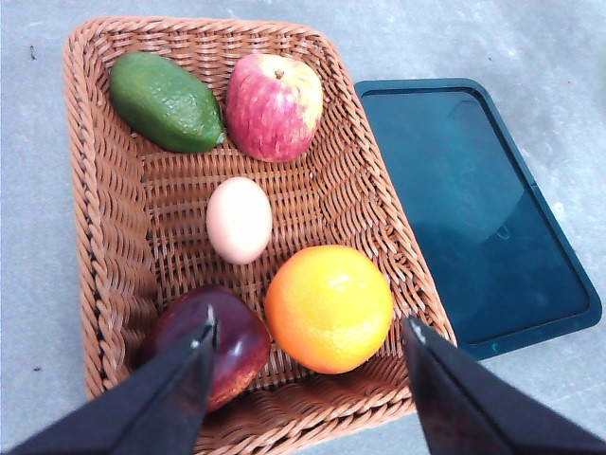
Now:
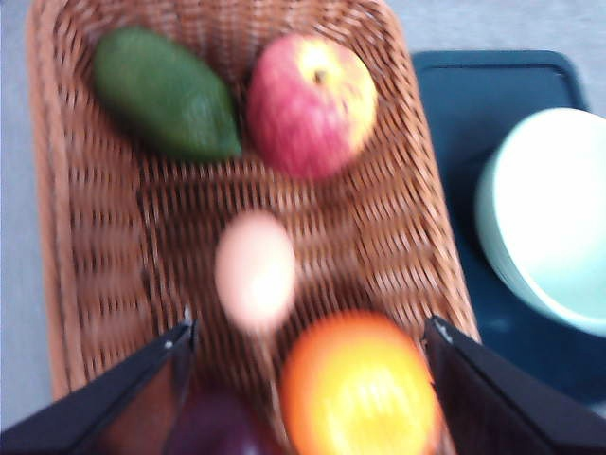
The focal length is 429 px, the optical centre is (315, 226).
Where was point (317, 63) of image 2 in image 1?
[276, 66]
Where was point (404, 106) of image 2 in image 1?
[346, 99]
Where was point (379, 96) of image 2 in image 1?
[327, 98]
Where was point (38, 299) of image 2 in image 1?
[59, 263]
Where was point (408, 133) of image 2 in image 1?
[351, 116]
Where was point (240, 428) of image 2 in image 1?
[233, 314]
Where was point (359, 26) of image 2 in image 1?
[307, 53]
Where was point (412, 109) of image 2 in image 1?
[351, 100]
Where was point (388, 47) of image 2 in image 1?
[330, 64]
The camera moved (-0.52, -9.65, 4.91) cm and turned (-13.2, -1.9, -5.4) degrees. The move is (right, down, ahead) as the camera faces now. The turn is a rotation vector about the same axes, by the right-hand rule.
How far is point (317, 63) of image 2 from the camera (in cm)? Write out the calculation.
Match in image 1: (276, 66)
Lens distortion: small
Corrected for the turn = (276, 66) rotated by (13.2, 1.9, 5.4) degrees = (308, -62)
Disparity in y = -62 − 63 = -125 px
Pixels from centre = -62 − 226 = -288 px
Depth = (focal length × move down − pixels from centre × move ahead) / disparity = (429 × (-9.65) − (-288) × 4.91) / (-125) = (-4139.85 − (-1414.08)) / (-125) = -2725.77 / (-125) = 21.8 cm
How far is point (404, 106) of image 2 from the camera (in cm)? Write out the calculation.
Match in image 1: (346, 99)
Lens distortion: small
Corrected for the turn = (346, 99) rotated by (13.2, 1.9, 5.4) degrees = (382, -14)
Disparity in y = -14 − 106 = -120 px
Pixels from centre = -14 − 226 = -240 px
Depth = (focal length × move down − pixels from centre × move ahead) / disparity = (429 × (-9.65) − (-240) × 4.91) / (-120) = (-4139.85 − (-1178.4)) / (-120) = -2961.45 / (-120) = 24.7 cm
